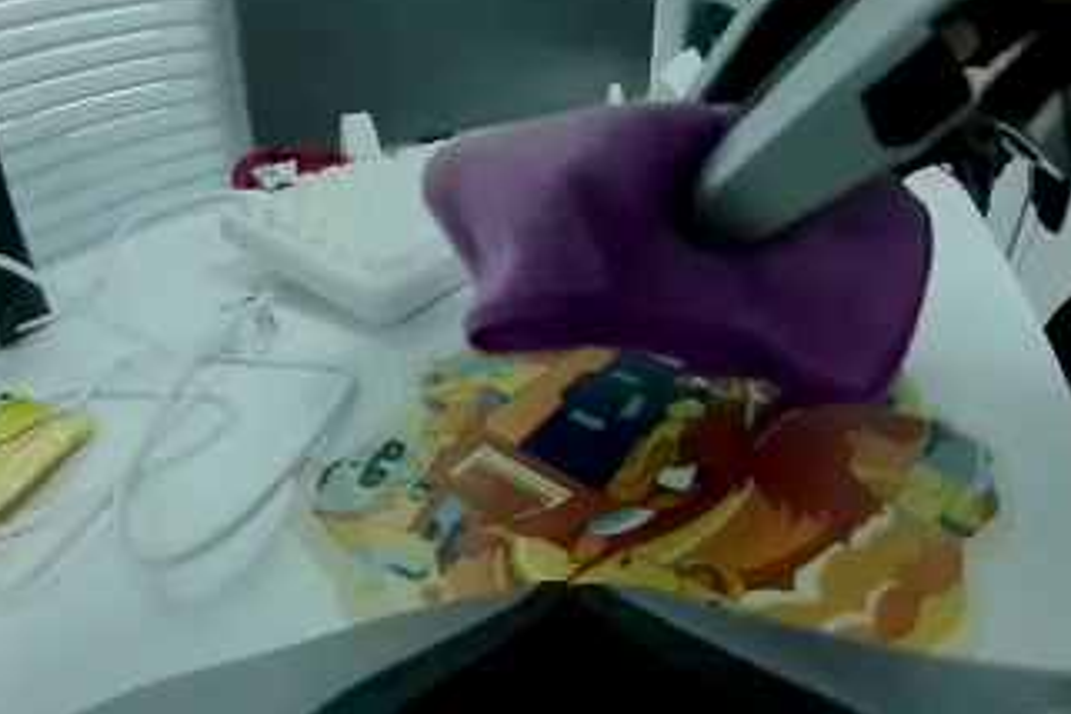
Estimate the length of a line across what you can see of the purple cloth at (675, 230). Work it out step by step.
True span ≈ 6.6 cm
Edges: (653, 354), (698, 104)
Span in the image = √((698 - 653)² + (354 - 104)²) = 254 px
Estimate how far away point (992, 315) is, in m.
0.248
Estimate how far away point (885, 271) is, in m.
0.130
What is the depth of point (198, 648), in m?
0.092
